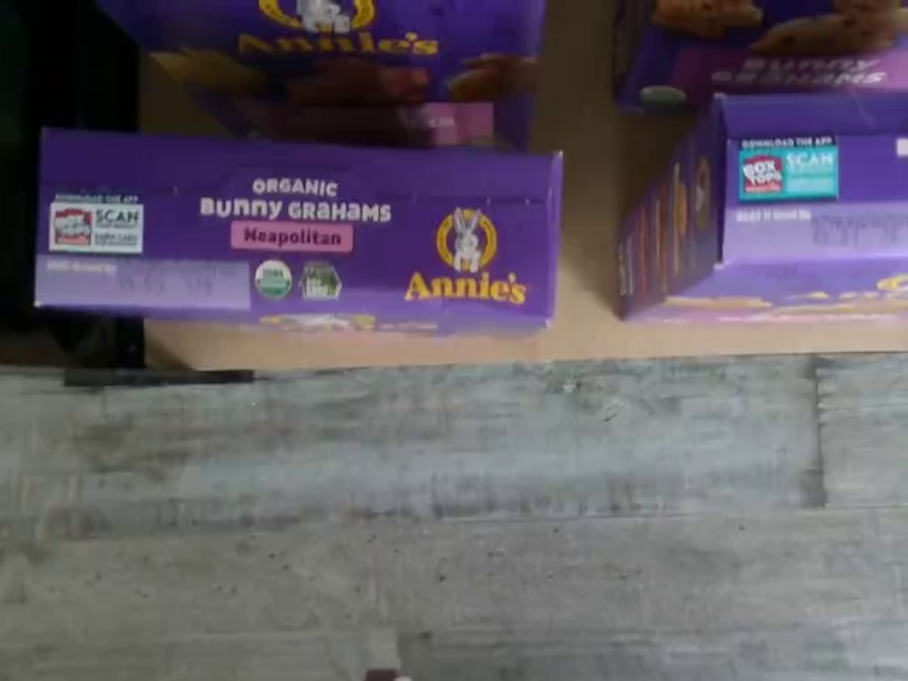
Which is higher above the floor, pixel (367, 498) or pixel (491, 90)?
Pixel (491, 90)
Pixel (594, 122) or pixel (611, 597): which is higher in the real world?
Pixel (594, 122)
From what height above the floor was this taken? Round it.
~49 cm
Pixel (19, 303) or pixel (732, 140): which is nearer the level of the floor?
Pixel (19, 303)
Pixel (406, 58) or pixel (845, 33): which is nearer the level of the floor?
Pixel (845, 33)
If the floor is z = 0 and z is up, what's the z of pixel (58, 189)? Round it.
~28 cm
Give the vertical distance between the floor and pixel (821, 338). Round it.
~7 cm
